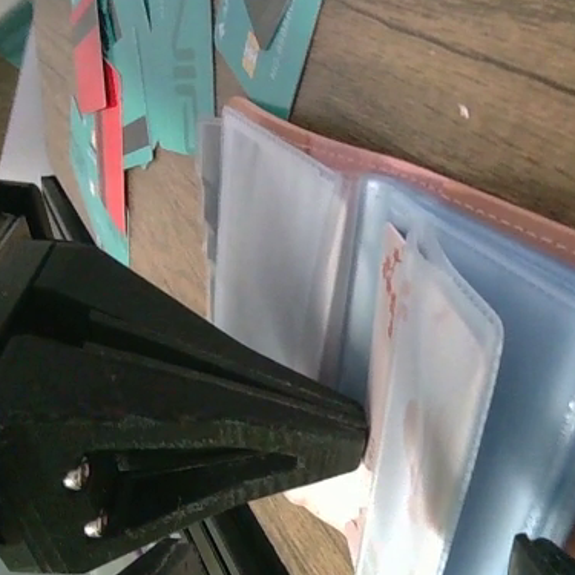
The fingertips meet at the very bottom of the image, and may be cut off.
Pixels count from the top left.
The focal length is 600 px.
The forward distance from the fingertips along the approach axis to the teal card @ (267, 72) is 10.9cm.
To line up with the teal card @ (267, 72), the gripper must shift left.
